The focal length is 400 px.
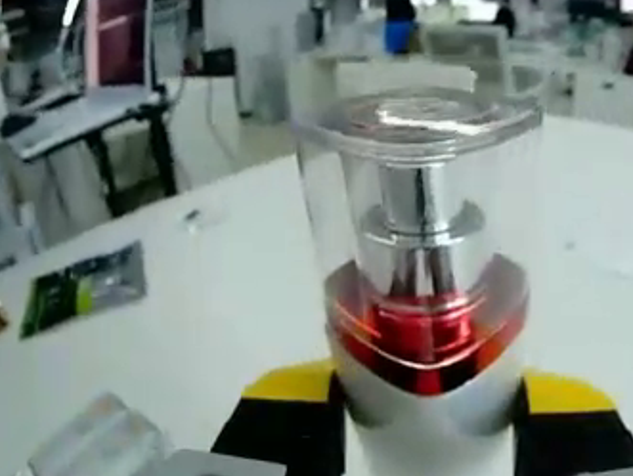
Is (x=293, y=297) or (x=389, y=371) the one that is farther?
(x=293, y=297)

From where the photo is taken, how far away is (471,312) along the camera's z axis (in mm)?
70

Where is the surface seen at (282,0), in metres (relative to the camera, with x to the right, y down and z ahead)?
(-0.522, -2.522, 3.897)

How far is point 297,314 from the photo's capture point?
0.314 metres

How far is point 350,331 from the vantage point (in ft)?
0.265

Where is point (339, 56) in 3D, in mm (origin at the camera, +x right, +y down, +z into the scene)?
(134, -1462, 3067)

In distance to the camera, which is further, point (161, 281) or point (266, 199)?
point (266, 199)

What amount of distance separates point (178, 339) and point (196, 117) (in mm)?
1796

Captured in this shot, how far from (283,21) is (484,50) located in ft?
10.206

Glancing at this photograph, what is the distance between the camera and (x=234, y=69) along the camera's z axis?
3.991 metres

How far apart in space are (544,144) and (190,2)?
14.899ft

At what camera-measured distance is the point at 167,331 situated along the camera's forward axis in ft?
1.022

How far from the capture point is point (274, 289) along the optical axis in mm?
348

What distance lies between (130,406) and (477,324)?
25.7cm

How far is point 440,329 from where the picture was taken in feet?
0.231

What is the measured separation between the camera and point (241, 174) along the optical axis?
2.028 feet

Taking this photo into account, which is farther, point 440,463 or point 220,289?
point 220,289
